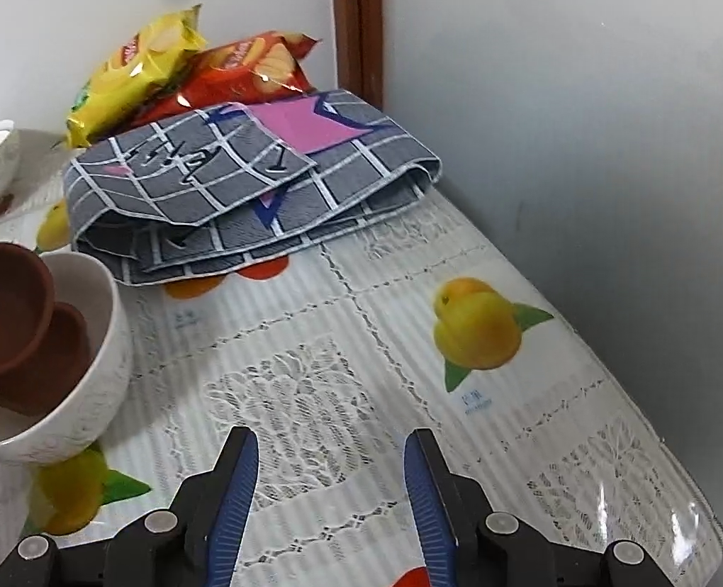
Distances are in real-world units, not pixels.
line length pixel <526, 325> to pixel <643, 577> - 20 centimetres
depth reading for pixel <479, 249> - 29 centimetres
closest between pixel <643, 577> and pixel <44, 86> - pixel <643, 577>
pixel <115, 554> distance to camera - 6 centimetres
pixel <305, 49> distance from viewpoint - 44 centimetres
